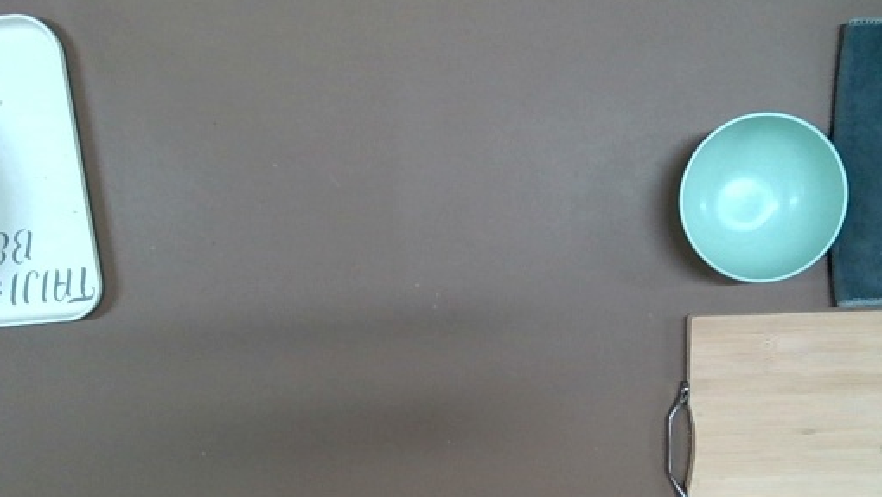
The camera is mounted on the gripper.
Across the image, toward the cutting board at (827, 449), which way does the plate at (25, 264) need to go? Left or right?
Right
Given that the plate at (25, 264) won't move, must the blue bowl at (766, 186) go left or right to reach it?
Left
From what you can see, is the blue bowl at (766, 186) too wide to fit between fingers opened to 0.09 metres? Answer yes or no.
Yes
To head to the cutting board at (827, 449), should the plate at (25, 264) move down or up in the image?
Down
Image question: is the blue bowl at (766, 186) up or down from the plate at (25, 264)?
Up
